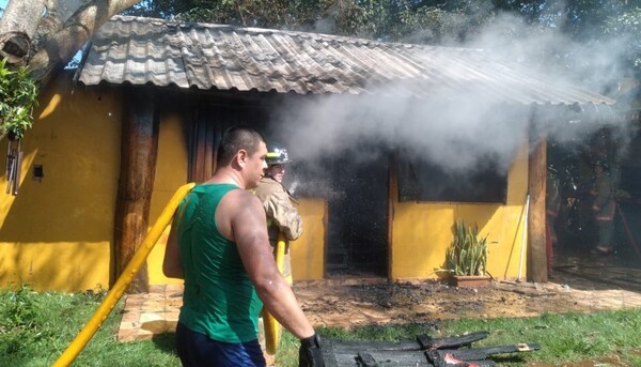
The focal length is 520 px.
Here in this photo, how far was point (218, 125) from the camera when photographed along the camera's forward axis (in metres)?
7.09

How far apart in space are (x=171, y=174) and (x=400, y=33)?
396 inches

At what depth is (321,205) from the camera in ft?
25.0

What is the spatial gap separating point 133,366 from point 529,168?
6.65 metres

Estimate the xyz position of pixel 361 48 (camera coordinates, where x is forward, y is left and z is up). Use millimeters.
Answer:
(9531, -750, 2456)

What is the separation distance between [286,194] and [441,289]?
391 centimetres

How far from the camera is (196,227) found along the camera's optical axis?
7.92ft

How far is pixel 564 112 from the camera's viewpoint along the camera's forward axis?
26.1 feet

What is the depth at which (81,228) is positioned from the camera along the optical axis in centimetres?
670

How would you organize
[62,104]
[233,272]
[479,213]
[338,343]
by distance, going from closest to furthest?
[233,272], [338,343], [62,104], [479,213]

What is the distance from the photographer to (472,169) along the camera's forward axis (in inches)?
330

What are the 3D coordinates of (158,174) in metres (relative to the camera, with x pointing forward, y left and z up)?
(6.94, 2.15, 0.11)

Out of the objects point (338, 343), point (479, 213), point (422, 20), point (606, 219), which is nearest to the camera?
point (338, 343)

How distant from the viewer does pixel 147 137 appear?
21.7 feet

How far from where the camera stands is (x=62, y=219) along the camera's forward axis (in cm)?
664

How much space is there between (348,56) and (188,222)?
6.66 m

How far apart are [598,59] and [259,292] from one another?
41.4 ft

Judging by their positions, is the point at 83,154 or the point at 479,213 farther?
the point at 479,213

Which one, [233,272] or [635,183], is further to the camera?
[635,183]

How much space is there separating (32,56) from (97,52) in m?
1.58

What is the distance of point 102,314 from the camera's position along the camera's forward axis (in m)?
2.75

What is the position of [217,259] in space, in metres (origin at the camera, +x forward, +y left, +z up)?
(2.35, 0.46, -0.34)

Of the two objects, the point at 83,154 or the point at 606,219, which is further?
the point at 606,219
